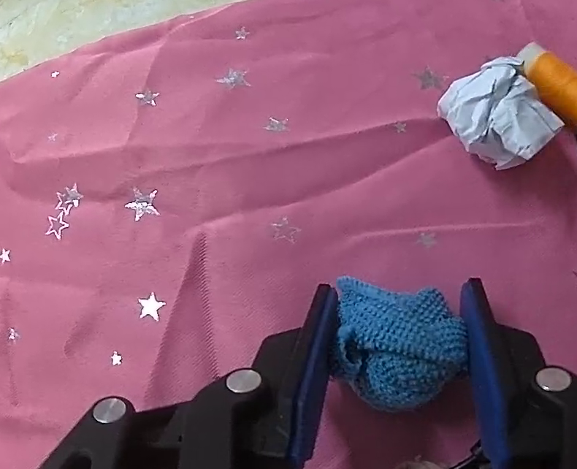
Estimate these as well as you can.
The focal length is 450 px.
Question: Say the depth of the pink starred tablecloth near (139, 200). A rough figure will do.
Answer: Depth: 6 in.

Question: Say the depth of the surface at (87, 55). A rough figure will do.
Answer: Depth: 8 in.

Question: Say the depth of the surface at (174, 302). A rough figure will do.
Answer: Depth: 5 in.

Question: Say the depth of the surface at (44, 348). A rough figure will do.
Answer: Depth: 5 in.

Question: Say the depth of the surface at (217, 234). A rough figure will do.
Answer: Depth: 6 in.

